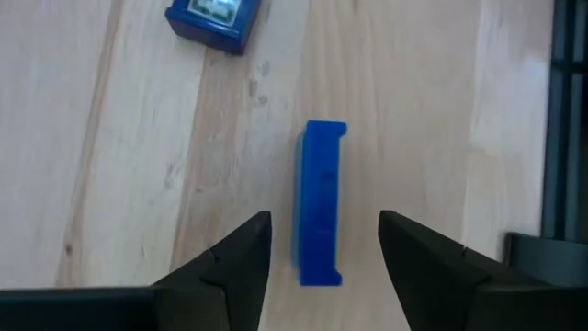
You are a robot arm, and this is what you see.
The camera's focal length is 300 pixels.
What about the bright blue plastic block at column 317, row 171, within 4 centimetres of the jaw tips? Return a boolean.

true

